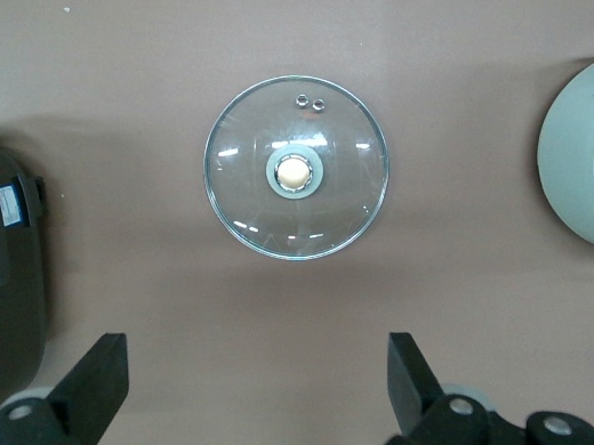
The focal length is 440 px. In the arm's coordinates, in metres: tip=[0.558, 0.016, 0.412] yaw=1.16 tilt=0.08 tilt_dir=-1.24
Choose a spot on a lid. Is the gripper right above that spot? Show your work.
Lid: at (296, 168)
Where the gripper would land: (296, 185)
Offset right in the image ≈ 0.001 m
Offset up in the image ≈ 0.021 m
Image right, in the arm's axes = (cos(yaw), sin(yaw)) = (cos(1.16), sin(1.16)) = (0.399, 0.917)
Image up, in the arm's axes = (-sin(yaw), cos(yaw)) = (-0.917, 0.399)
Move = offset right × image right + offset up × image up = 0.001 × (0.399, 0.917) + 0.021 × (-0.917, 0.399) = (-0.019, 0.009) m
New position = tip + move = (0.558, 0.016) + (-0.019, 0.009) = (0.539, 0.025) m
Length of the move = √((-0.019)² + 0.009²) = 0.021 m
Lined up (within 0.02 m)? 0.021 ≥ 0.02, so no
